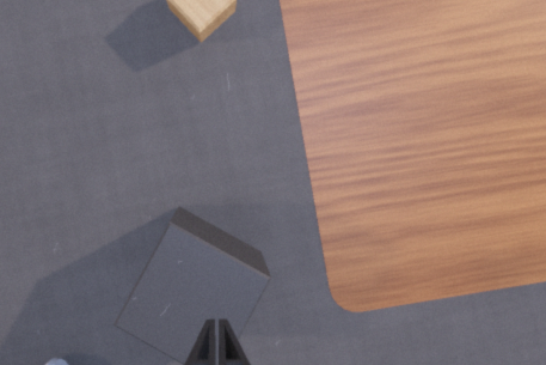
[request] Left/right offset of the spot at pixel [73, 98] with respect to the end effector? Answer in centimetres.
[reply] The left/right displacement of the spot at pixel [73, 98] relative to the tool tip is 7.1 centimetres to the left.
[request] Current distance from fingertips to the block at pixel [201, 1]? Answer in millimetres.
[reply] The block at pixel [201, 1] is located 140 millimetres from the end effector's fingertips.
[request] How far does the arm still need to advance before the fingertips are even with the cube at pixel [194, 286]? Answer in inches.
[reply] Along the tool axis, the cube at pixel [194, 286] sits beyond the tool tip by 1.5 inches.
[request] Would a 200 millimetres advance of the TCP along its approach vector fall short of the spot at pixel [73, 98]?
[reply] no
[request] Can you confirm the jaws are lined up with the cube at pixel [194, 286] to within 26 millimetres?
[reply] yes
